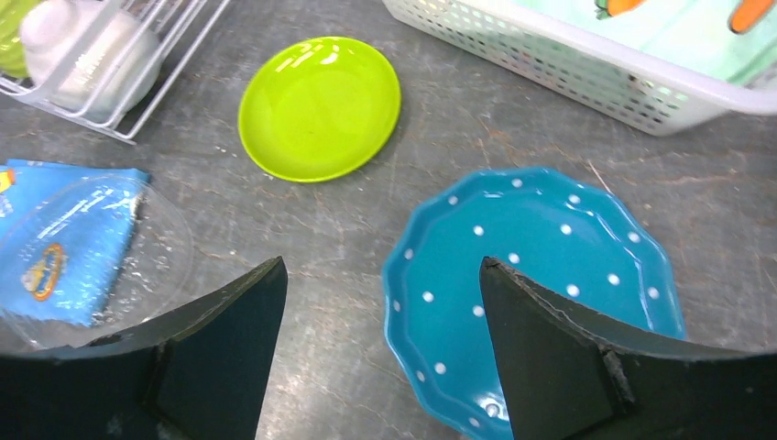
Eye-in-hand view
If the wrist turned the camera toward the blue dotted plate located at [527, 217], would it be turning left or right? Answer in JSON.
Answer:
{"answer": "right"}
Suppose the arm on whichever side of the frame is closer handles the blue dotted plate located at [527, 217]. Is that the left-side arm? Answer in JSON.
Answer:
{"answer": "no"}
